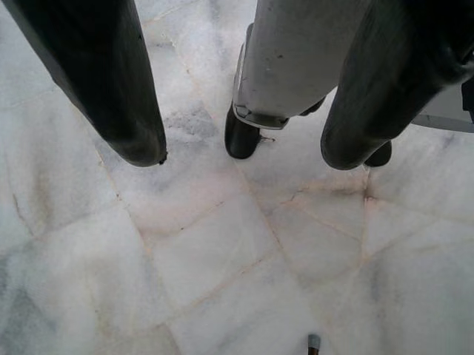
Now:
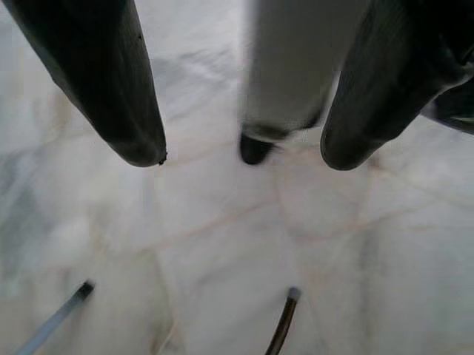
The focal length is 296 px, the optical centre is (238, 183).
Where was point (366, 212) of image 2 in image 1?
[369, 244]
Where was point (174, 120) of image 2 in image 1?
[160, 190]
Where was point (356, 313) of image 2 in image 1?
[379, 347]
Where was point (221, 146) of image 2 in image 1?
[212, 208]
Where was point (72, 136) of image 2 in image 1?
[60, 224]
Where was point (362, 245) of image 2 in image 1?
[372, 278]
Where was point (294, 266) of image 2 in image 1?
[309, 312]
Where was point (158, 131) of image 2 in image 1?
on the gripper
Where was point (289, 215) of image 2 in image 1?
[294, 263]
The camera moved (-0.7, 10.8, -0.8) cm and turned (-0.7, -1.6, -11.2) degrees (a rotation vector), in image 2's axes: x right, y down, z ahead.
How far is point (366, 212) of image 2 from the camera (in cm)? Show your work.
Match in image 1: (369, 244)
Lens distortion: small
With the camera's turn undone = (369, 244) rotated by (0.7, 1.6, 11.2) degrees = (364, 266)
Disparity in y = 266 - 212 = 54 px
Pixels from centre = 266 - 183 = 83 px
Depth = (focal length * move down - pixels from centre * move ahead) / disparity = (296 * 10.8 - 83 * (-0.8)) / 54 = (3196.8 - (-66.4)) / 54 = 3263.2 / 54 = 60.4 cm
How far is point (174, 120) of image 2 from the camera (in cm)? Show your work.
Match in image 1: (160, 190)
Lens distortion: small
With the camera's turn undone = (160, 190) rotated by (0.7, 1.6, 11.2) degrees = (169, 172)
Disparity in y = 172 - 120 = 52 px
Pixels from centre = 172 - 183 = -11 px
Depth = (focal length * move down - pixels from centre * move ahead) / disparity = (296 * 10.8 - (-11) * (-0.8)) / 52 = (3196.8 - 8.8) / 52 = 3188 / 52 = 61.3 cm
